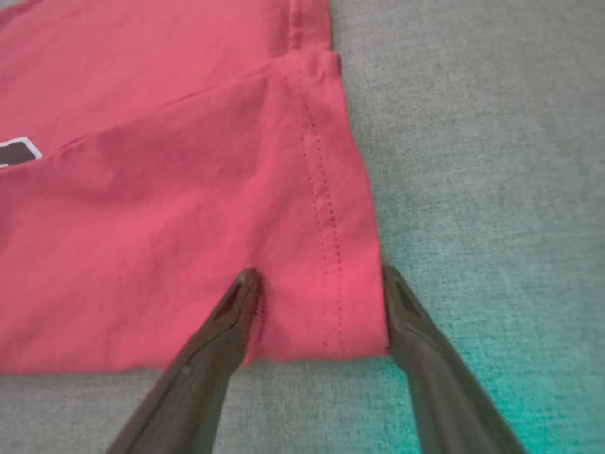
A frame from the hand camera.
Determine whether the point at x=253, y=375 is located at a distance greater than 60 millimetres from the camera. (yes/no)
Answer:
yes
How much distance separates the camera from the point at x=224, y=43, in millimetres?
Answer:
142 millimetres
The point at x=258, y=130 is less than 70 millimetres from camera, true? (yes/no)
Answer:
no
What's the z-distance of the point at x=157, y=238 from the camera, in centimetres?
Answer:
11.2 centimetres
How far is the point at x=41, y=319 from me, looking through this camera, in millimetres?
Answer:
112 millimetres
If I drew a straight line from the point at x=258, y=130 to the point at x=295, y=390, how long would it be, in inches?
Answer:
3.4 inches
